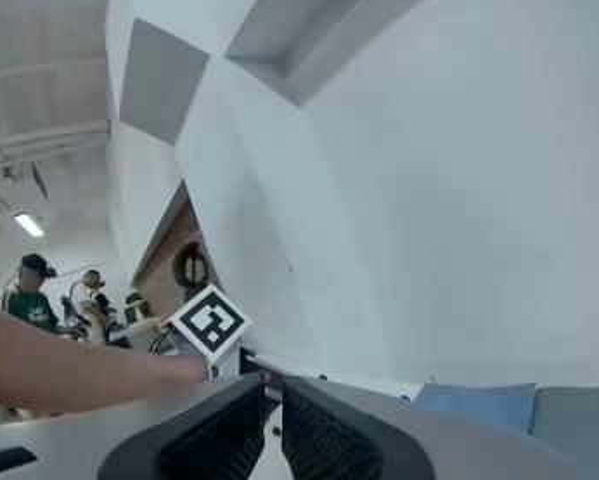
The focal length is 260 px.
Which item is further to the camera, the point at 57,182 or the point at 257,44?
the point at 57,182

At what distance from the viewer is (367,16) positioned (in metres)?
0.408

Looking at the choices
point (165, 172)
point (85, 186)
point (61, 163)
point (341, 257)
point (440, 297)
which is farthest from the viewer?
point (85, 186)

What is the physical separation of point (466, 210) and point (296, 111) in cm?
42.5

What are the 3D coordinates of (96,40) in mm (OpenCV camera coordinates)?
(-1463, -1499, 1326)

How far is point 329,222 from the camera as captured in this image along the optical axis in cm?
56.5

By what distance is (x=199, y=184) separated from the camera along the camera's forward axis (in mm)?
703

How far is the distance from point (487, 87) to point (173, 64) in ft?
2.089

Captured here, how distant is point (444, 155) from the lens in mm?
407

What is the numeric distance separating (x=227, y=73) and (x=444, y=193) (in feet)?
1.637

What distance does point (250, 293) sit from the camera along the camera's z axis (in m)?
0.643

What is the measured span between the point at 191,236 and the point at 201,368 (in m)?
1.275

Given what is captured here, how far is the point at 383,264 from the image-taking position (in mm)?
553

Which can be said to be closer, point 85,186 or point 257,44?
point 257,44

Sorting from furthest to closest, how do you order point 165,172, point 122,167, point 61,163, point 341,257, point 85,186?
point 85,186 → point 61,163 → point 122,167 → point 165,172 → point 341,257

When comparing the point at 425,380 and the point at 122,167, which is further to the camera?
the point at 122,167

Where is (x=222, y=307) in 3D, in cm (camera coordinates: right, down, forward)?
(-8.4, 7.4, 27.3)

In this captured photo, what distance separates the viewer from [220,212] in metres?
0.645

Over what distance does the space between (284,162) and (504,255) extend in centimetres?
44.1

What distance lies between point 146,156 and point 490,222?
1.510m

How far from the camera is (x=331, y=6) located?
446 mm

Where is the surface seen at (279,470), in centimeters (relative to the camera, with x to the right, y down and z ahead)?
(-2.0, 29.6, 26.9)

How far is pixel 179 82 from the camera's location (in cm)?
55.8
